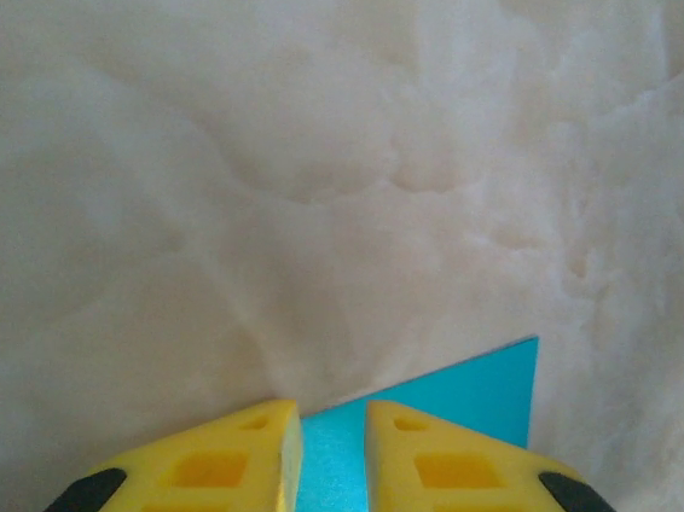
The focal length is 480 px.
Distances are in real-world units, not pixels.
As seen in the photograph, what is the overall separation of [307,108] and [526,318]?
3.53 inches

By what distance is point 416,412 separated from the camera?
84 millimetres

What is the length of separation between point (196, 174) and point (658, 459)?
0.244 meters

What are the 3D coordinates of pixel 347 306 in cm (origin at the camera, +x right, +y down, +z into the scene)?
(0.1, 1.0, 9.8)

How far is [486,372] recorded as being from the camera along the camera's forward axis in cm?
12.9

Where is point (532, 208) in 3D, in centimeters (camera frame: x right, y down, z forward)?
(5.1, -1.3, 12.8)

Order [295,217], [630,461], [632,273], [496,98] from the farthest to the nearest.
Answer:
[630,461] > [632,273] > [496,98] > [295,217]

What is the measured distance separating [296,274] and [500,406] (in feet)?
0.267

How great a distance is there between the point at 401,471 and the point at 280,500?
0.78 inches

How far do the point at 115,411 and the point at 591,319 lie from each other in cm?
14.6

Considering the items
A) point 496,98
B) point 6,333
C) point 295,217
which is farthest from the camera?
point 496,98

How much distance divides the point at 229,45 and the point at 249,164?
1.9 centimetres

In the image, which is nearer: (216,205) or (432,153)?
(216,205)

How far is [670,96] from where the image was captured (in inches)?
6.40

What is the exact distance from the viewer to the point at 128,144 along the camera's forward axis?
69 millimetres

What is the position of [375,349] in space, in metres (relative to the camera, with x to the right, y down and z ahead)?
(0.007, 0.020, 0.105)

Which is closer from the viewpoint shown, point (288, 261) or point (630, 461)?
point (288, 261)

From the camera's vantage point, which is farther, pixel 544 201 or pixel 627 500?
pixel 627 500

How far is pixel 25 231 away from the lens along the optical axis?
0.063m

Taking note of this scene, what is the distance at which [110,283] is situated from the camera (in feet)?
0.232

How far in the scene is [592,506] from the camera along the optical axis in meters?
0.058

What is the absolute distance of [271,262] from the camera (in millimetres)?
86

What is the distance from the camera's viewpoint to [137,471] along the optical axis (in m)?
0.063
